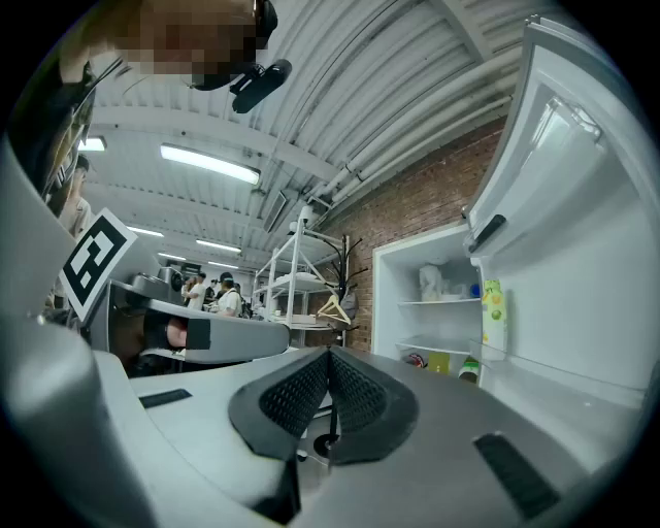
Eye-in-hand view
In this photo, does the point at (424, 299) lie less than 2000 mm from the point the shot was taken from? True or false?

true

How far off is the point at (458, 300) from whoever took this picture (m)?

0.524 m

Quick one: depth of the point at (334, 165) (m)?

1.833 m

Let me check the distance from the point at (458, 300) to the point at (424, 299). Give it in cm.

22.0 cm

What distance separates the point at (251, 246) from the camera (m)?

4.320 m

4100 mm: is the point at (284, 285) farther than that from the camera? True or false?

false

